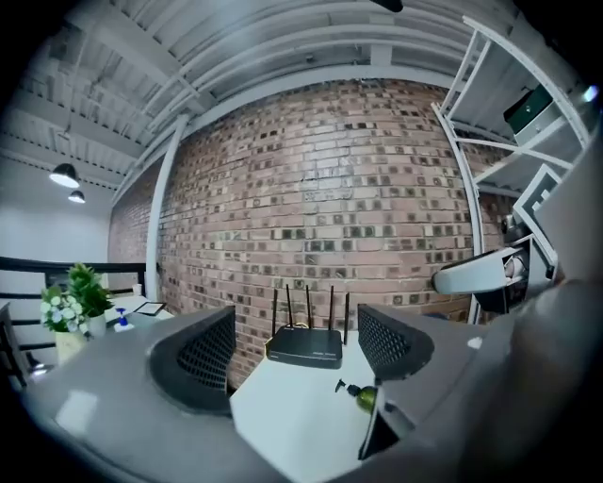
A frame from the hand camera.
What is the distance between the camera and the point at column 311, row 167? 27.1 inches
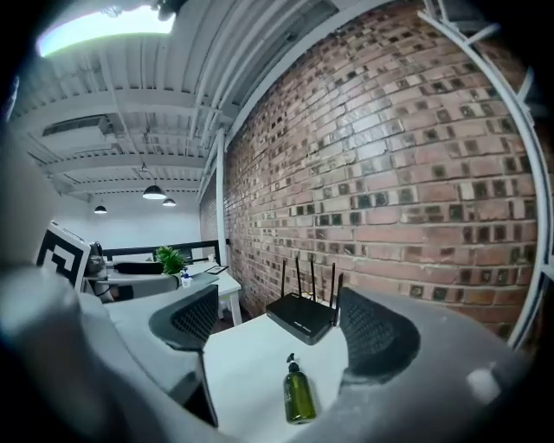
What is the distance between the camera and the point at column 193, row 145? 90.3 inches
